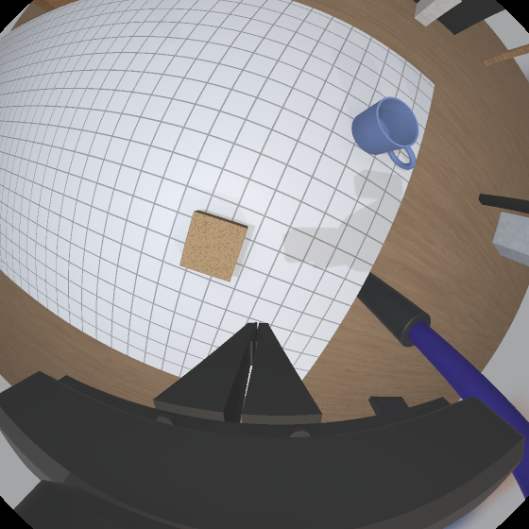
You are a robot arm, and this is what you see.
[INFO] the box @ (213, 245) lateral offset from the fingertips: left 73mm
[INFO] jaw alignment to the mug @ (394, 127): right 204mm; up 254mm
[INFO] the mug @ (394, 127) depth (from camera): 256mm
[INFO] the box @ (213, 245) forward offset from the gripper tips along the tool axis: 155mm
[INFO] the box @ (213, 245) up/down from approach axis (gripper frame): up 60mm
[INFO] tool-frame planar fingertip move to the spot at (245, 159): left 31mm; up 184mm
[INFO] Gripper-view vertical move to the spot at (307, 349): down
